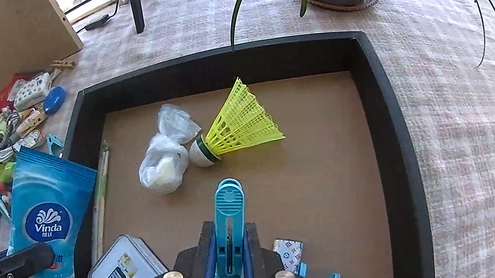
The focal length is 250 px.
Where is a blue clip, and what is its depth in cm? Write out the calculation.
Location: (229, 196)
Opposite edges: (215, 233), (244, 233)
Span in pixels = 244 - 215 = 29 px
Real span ≈ 1.3 cm
Distance = focal length × real span / span in pixels = 250 × 1.3 / 29 = 11.2 cm
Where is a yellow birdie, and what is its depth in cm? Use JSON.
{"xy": [243, 124], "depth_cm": 19.2}
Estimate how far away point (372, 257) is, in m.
0.173
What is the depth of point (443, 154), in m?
0.182
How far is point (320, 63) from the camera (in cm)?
22.9
